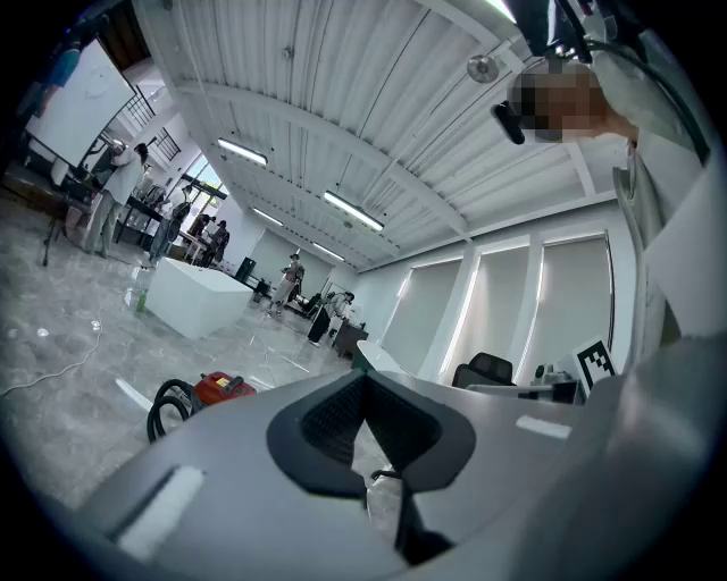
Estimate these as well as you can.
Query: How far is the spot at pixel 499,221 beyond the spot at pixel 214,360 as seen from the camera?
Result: about 0.51 m
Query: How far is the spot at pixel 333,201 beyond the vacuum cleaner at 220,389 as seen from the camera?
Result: about 2.20 m
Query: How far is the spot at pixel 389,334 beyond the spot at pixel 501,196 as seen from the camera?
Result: about 1.92 m
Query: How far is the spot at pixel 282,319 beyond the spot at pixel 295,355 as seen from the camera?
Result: about 1.81 m
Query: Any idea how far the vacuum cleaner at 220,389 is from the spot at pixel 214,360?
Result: about 1.05 m
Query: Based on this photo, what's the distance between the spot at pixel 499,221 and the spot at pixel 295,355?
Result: about 3.41 m
